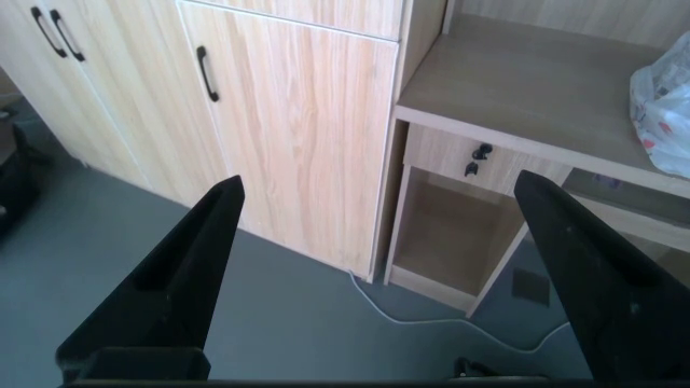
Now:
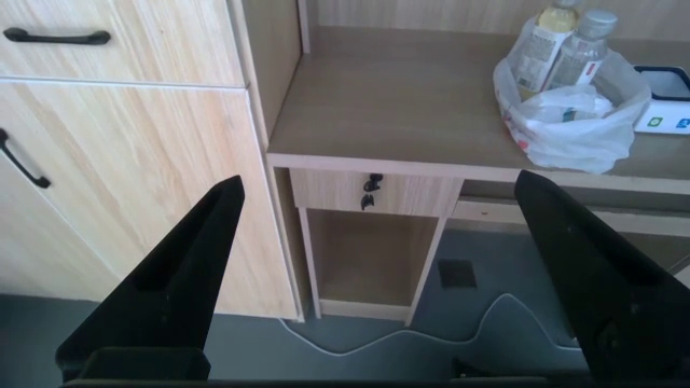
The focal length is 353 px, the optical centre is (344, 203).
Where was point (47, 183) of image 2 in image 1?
[217, 98]
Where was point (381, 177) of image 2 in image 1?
[490, 149]
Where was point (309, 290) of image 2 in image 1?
[387, 253]
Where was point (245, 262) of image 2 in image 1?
[341, 206]
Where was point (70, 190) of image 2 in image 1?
[231, 108]
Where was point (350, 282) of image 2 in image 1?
[424, 259]
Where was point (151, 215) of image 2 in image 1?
[282, 143]
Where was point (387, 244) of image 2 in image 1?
[468, 235]
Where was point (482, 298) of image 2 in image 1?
[553, 316]
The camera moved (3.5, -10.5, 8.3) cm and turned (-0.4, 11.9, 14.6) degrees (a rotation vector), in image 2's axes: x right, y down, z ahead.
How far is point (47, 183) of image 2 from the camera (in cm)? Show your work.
In image 1: (217, 98)
Lens distortion: small
Without the rotation = (217, 98) rotated by (0.4, -11.9, -14.6) degrees = (100, 133)
Shift in x = 100 - 47 = 53 px
Pixels from centre = 100 - 344 = -244 px
Depth = (focal length * move right - pixels from centre * move ahead) / shift = (353 * 3.5 - (-244) * 8.3) / 53 = (1235.5 - (-2025.2)) / 53 = 3260.7 / 53 = 61.5 cm
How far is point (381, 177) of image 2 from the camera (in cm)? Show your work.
In image 1: (490, 149)
Lens distortion: small
Without the rotation = (490, 149) rotated by (0.4, -11.9, -14.6) degrees = (394, 125)
Shift in y = 125 - 177 = -52 px
Pixels from centre = 125 - 203 = -78 px
Depth = (focal length * move down - pixels from centre * move ahead) / shift = (353 * (-10.5) - (-78) * 8.3) / (-52) = (-3706.5 - (-647.4)) / (-52) = -3059.1 / (-52) = 58.8 cm
